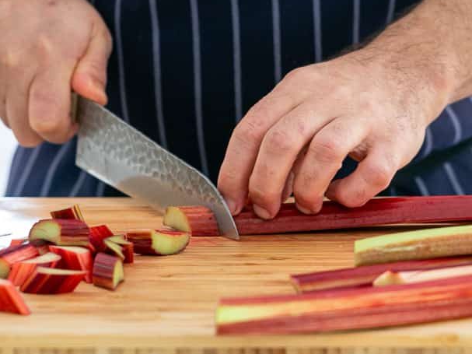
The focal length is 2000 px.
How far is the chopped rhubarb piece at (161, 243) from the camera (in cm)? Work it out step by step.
Opposite edges: (125, 239), (190, 239)
True size ≈ 3.6 cm
Size in the image = 190 - 125 = 65 px
Distance = focal length · true size / size in the image = 2000 · 3.6 / 65 = 110.8 cm
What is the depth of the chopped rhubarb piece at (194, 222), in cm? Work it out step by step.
Opposite edges: (162, 222), (216, 222)
True size ≈ 3.1 cm
Size in the image = 216 - 162 = 54 px
Distance = focal length · true size / size in the image = 2000 · 3.1 / 54 = 114.8 cm
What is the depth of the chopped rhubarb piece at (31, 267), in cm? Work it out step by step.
Opposite edges: (12, 283), (55, 253)
True size ≈ 2.8 cm
Size in the image = √((55 - 12)² + (283 - 253)²) = 52 px
Distance = focal length · true size / size in the image = 2000 · 2.8 / 52 = 107.7 cm
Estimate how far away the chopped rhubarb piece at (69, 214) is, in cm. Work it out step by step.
Opposite edges: (50, 212), (83, 214)
True size ≈ 1.9 cm
Size in the image = √((83 - 50)² + (214 - 212)²) = 33 px
Distance = focal length · true size / size in the image = 2000 · 1.9 / 33 = 115.2 cm
